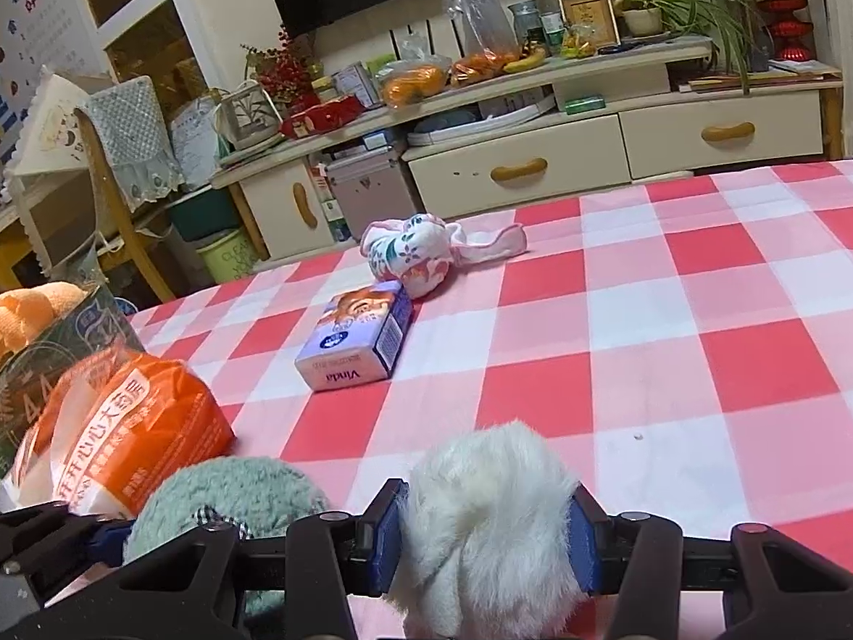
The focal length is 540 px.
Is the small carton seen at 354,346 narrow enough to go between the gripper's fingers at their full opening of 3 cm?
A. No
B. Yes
A. No
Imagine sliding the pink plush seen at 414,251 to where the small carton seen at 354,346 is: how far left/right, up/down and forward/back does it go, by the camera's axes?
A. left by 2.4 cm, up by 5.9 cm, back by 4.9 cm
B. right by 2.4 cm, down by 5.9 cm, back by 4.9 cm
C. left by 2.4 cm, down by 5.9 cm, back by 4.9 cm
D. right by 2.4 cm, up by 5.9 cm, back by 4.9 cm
C. left by 2.4 cm, down by 5.9 cm, back by 4.9 cm
